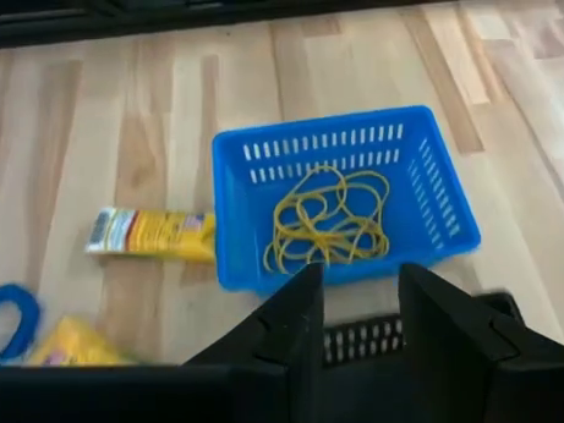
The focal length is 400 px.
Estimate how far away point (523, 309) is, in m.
0.269
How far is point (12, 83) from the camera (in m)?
0.371
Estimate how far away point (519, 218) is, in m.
0.302
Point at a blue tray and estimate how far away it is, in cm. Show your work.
Position in the image: (447, 202)
Endpoints: (214, 217), (460, 183)
Span in the image = sqrt((460 - 214)^2 + (217 - 183)^2) = 248 px
Actual span ≈ 15.3 cm
Depth = focal length * actual span / span in the image = 400 * 15.3 / 248 = 24.7 cm
